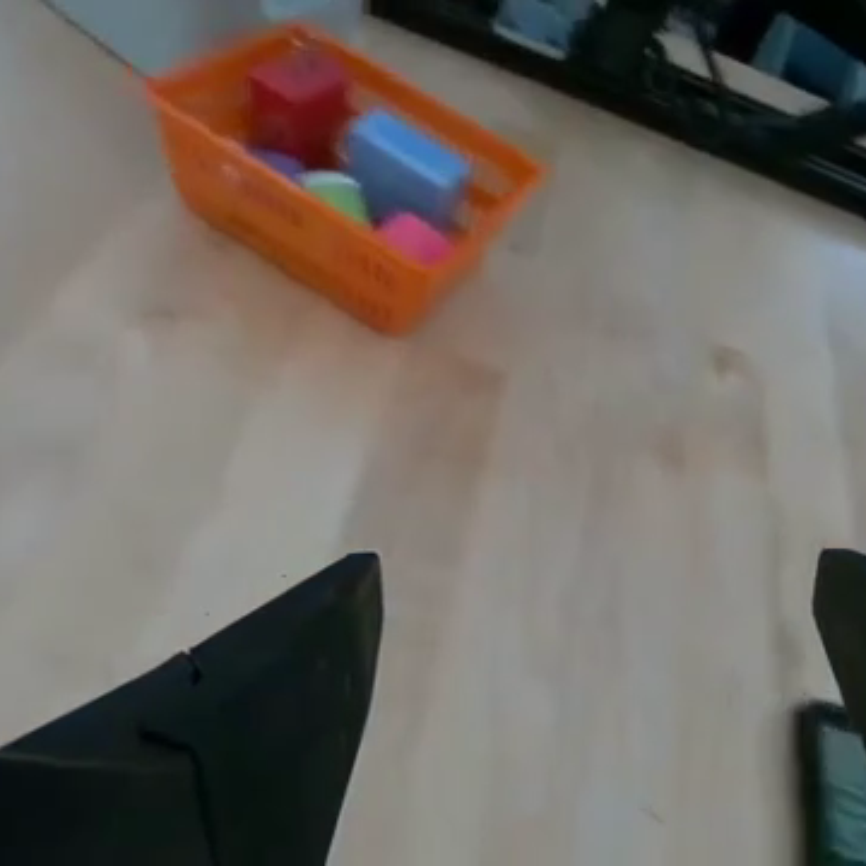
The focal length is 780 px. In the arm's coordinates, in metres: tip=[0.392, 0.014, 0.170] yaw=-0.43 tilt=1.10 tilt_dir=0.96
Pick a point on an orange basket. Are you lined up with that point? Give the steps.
Orange basket: pixel (345, 164)
Where the gripper would land if lowered straight down: (373, 863)
Gap right in the picture ≈ -0.061 m
Gap up in the picture ≈ 0.315 m
Picture right, in the arm's axes = (cos(yaw), sin(yaw)) = (cos(-0.43), sin(-0.43)) = (0.909, -0.417)
Picture up, in the arm's axes = (-sin(yaw), cos(yaw)) = (0.417, 0.909)
Move = gap right · picture right + gap up · picture up = -0.061 · (0.909, -0.417) + 0.315 · (0.417, 0.909) = (0.076, 0.312) m
Target = tip + move = (0.392, 0.014) + (0.076, 0.312) = (0.468, 0.326) m
Distance to move = √(0.076² + 0.312²) = 0.321 m
Lined up (within 0.02 m)? 0.321 ≥ 0.02, so no
